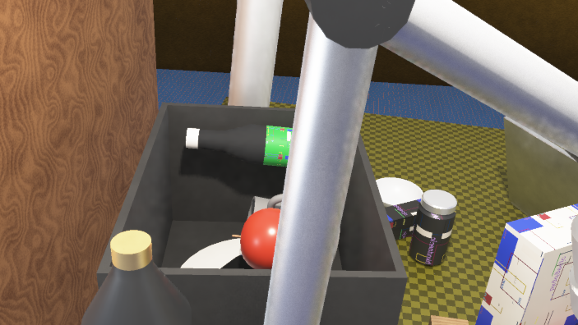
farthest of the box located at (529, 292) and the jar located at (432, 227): the jar
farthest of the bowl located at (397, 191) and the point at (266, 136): the bowl located at (397, 191)
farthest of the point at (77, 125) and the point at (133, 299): the point at (77, 125)
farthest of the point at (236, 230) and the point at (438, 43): the point at (236, 230)
